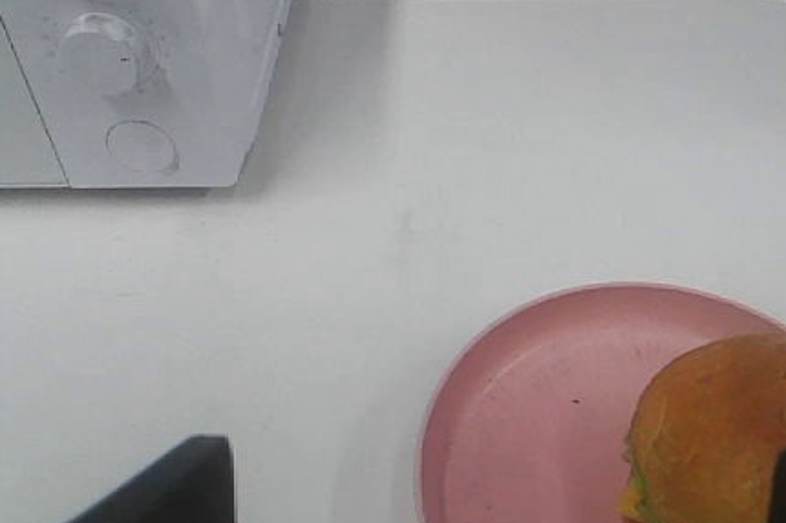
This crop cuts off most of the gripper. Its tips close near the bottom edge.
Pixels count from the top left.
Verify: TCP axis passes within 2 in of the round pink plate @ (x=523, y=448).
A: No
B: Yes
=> A
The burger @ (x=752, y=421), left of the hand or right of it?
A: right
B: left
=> A
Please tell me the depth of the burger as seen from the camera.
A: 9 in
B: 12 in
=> B
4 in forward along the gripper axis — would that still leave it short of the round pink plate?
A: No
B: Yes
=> B
